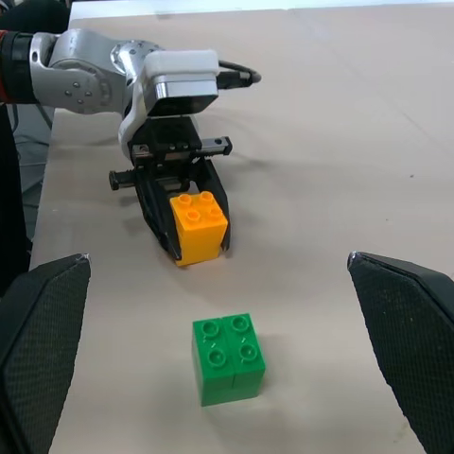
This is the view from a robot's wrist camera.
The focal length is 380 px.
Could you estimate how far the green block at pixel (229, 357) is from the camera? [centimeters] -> ~18 centimeters
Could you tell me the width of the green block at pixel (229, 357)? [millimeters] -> ~32 millimeters
